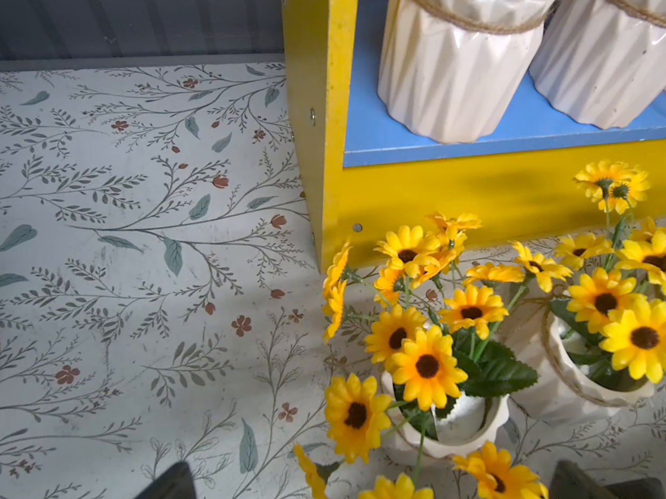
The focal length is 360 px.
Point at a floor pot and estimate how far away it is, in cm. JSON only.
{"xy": [463, 38], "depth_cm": 18.1}
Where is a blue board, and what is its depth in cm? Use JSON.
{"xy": [535, 126], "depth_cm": 25.7}
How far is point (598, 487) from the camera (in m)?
0.081
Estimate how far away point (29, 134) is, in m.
0.361
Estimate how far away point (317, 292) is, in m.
0.331
